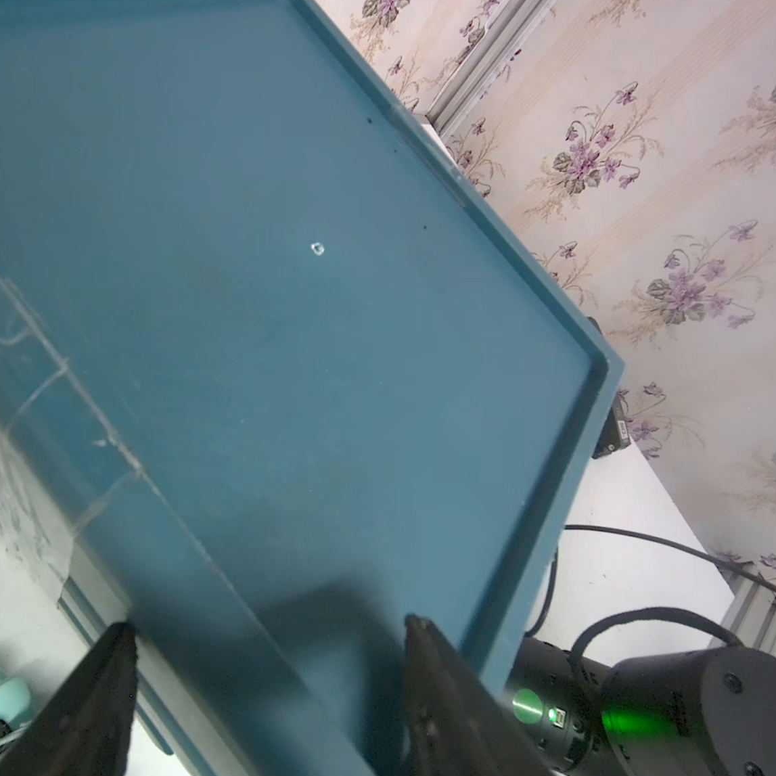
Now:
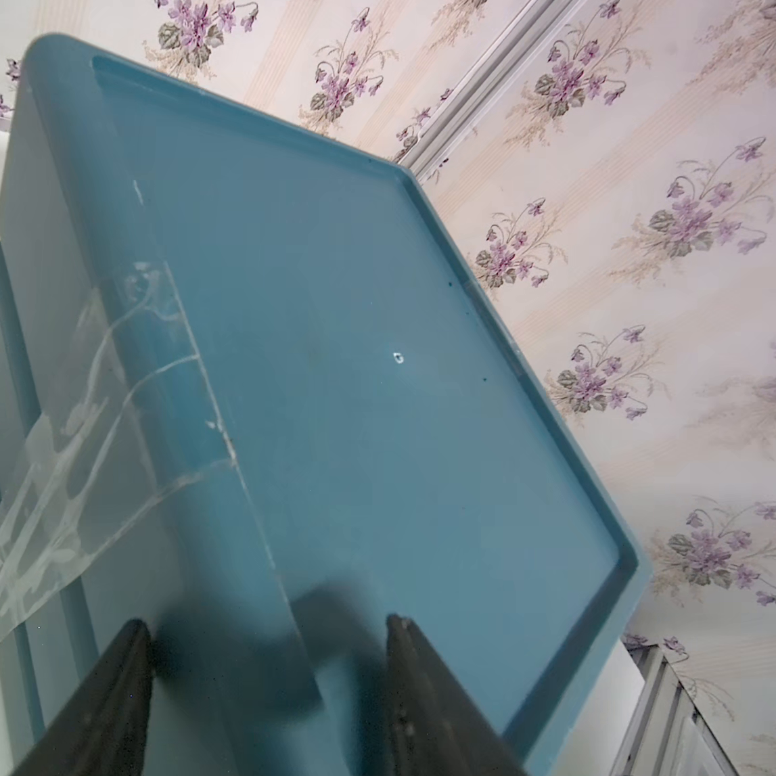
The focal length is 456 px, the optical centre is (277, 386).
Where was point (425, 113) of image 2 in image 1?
out of view
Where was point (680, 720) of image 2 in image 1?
[773, 634]
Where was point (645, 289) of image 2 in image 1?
[760, 177]
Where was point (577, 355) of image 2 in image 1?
[671, 261]
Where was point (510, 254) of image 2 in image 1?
[594, 153]
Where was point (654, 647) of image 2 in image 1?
[748, 564]
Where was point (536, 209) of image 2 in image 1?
[627, 96]
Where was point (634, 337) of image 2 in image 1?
[743, 234]
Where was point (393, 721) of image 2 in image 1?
on the gripper
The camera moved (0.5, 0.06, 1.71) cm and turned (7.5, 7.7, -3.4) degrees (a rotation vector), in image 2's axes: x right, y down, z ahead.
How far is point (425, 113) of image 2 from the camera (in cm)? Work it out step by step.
Same point in image 1: out of view, so can't triangulate
Depth ≈ 70.7 cm
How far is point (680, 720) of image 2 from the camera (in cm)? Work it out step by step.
Same point in image 1: (773, 634)
Lens distortion: small, but non-square pixels can throw off triangulation
Depth ≈ 55.5 cm
